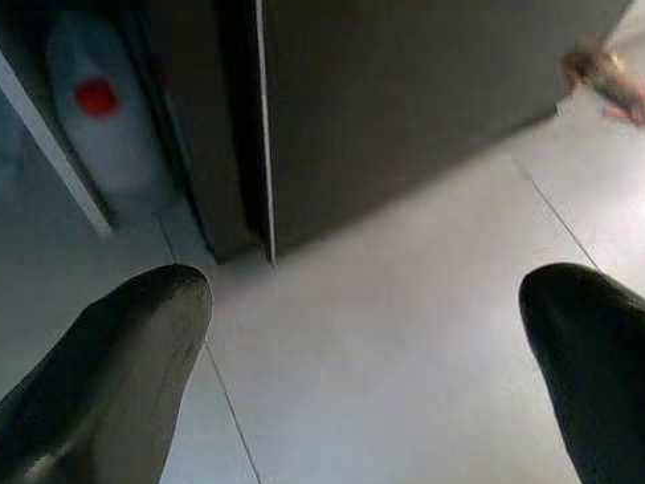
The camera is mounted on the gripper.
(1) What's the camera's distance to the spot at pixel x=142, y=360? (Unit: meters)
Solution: 0.072 m
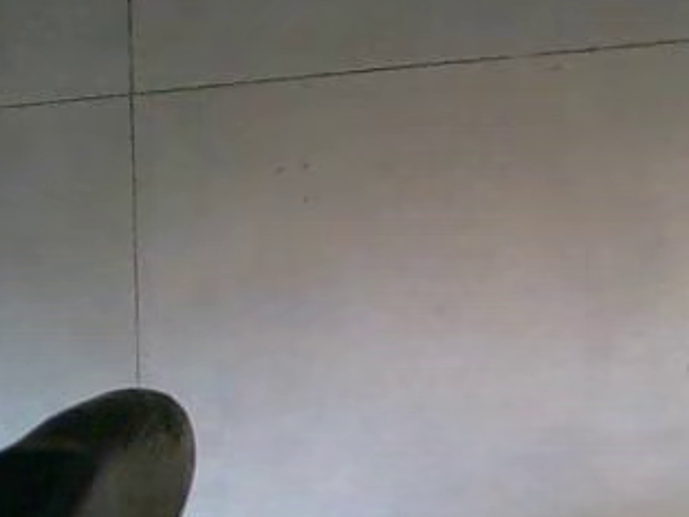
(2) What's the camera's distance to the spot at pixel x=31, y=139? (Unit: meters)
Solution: 0.711 m
